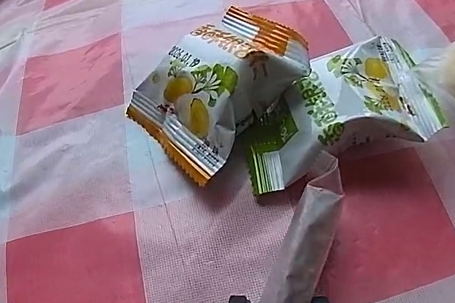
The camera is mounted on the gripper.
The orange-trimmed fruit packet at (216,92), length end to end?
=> 6.5 cm.
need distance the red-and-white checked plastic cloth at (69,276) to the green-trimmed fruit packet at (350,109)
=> 11.5 cm.
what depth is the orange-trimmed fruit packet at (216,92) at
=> 13.9 cm.
